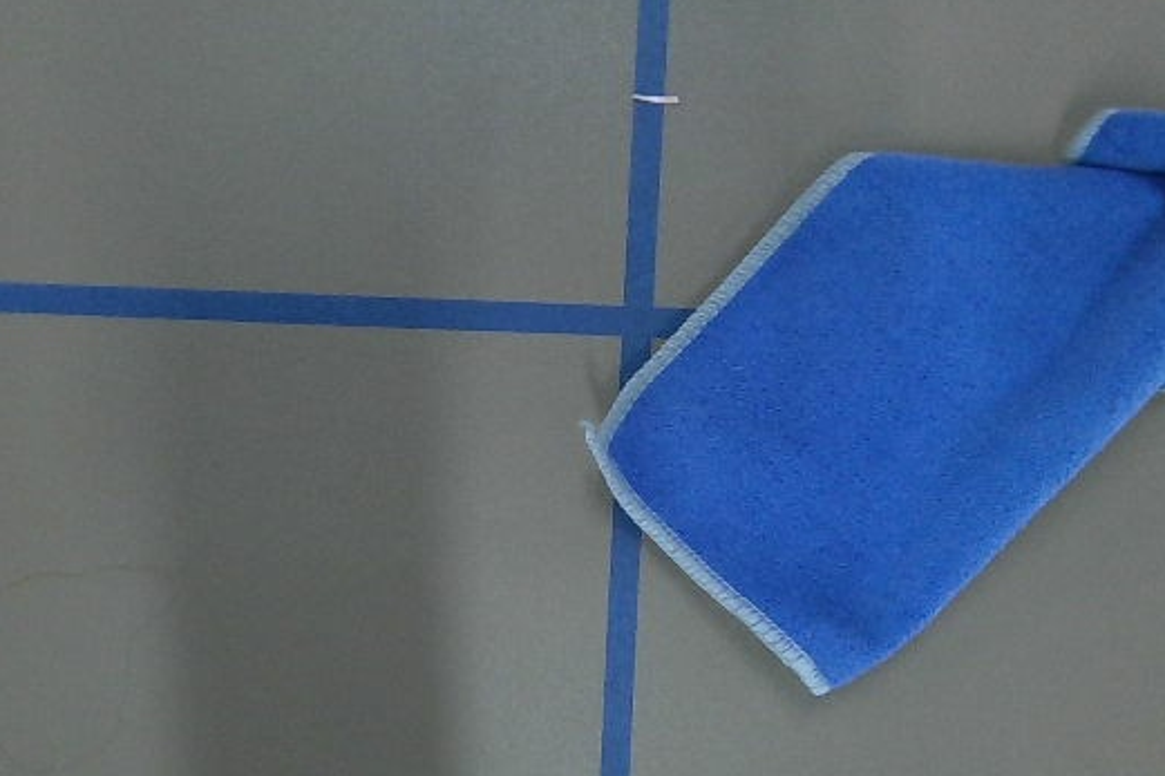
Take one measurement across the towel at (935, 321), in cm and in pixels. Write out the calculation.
Actual size ≈ 12.3 cm
Opposite edges: (812, 187), (1077, 474)
Size in the image = √((1077 - 812)² + (474 - 187)²) = 391 px
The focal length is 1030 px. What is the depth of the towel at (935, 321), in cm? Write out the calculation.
Distance = focal length · actual size / size in the image = 1030 · 12.3 / 391 = 32.4 cm
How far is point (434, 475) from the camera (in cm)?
35.0
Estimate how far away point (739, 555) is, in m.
0.344
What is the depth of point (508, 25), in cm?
34.0
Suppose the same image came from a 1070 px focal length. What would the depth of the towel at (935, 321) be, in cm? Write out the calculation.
Distance = focal length · actual size / size in the image = 1070 · 12.3 / 391 = 33.7 cm
